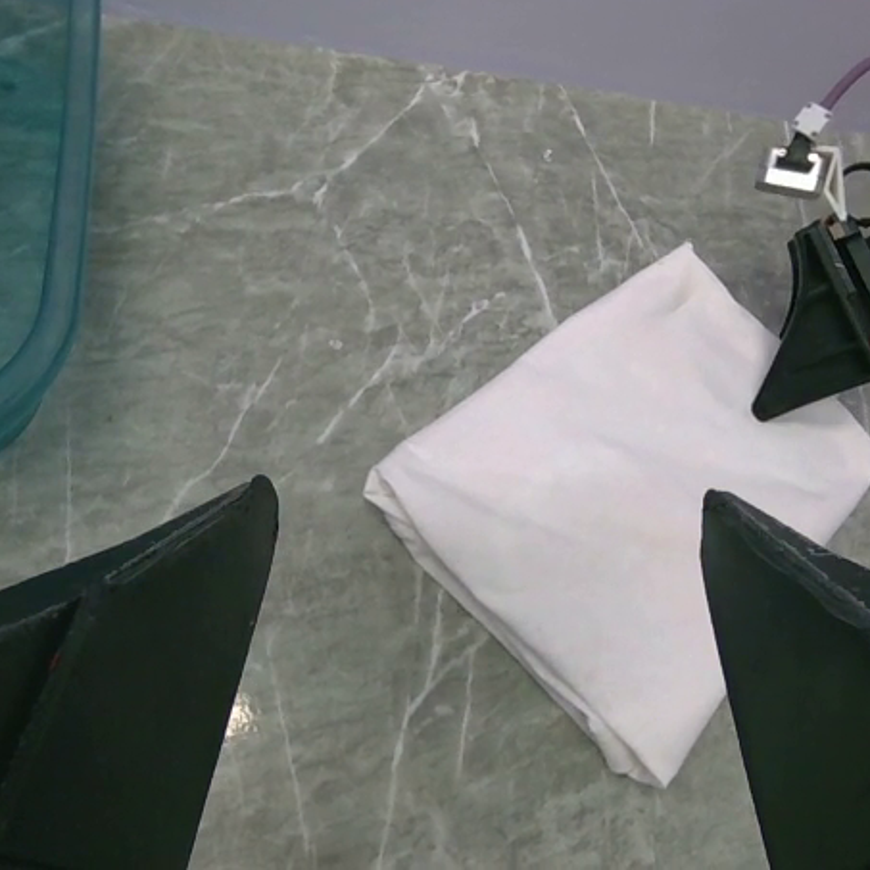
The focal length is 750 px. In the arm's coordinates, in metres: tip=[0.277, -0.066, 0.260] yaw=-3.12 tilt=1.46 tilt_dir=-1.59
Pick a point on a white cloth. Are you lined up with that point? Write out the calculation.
White cloth: pixel (546, 500)
Going straight down, the gripper lands at: (336, 725)
Offset right in the image ≈ 0.096 m
Offset up in the image ≈ 0.120 m
Image right, in the arm's axes = (cos(yaw), sin(yaw)) = (cos(-3.12), sin(-3.12)) = (-1.000, -0.022)
Image up, in the arm's axes = (-sin(yaw), cos(yaw)) = (0.022, -1.000)
Move = offset right * image right + offset up * image up = 0.096 * (-1.000, -0.022) + 0.120 * (0.022, -1.000) = (-0.093, -0.122) m
New position = tip + move = (0.277, -0.066) + (-0.093, -0.122) = (0.184, -0.188) m
Length of the move = sqrt((-0.093)^2 + (-0.122)^2) = 0.153 m
Lined up (within 0.02 m)? 0.153 >= 0.02, so no
